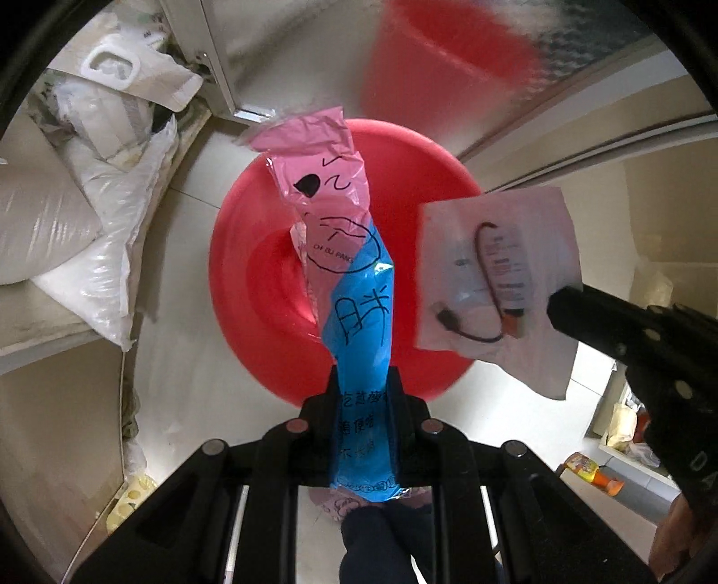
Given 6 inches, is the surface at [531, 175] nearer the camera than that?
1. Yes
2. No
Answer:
2
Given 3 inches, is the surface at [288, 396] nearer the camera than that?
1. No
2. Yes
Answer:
1
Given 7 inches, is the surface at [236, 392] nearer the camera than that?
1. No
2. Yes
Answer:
1
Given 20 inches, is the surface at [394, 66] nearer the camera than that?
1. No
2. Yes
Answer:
2
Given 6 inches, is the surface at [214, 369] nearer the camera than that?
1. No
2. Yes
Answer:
1
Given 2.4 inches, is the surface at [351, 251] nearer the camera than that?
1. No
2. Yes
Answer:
1
